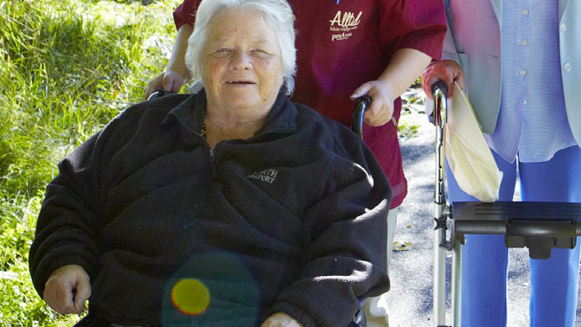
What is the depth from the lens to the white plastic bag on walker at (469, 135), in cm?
350.8
